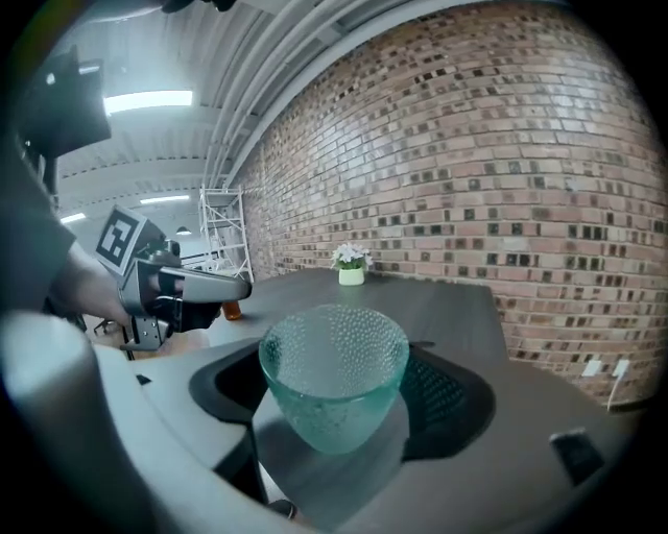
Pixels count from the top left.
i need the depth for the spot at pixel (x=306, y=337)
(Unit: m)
around 0.091m
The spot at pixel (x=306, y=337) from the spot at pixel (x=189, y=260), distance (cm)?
around 532.0cm
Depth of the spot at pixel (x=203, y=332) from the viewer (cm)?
around 39.4cm
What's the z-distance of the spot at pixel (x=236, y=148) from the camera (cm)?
around 225.5cm
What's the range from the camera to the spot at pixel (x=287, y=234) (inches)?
around 56.5in
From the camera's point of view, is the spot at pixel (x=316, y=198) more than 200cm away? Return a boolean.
false
